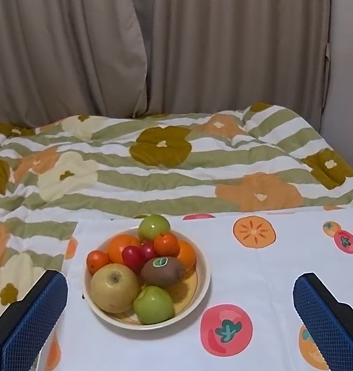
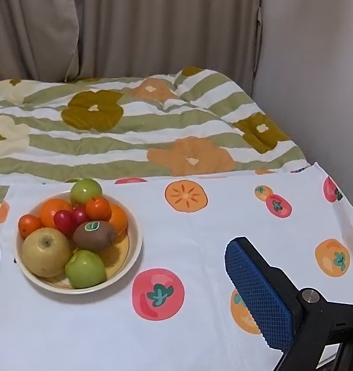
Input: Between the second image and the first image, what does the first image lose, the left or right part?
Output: right
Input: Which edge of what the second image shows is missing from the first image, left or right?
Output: right
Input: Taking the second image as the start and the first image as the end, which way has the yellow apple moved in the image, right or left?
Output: right
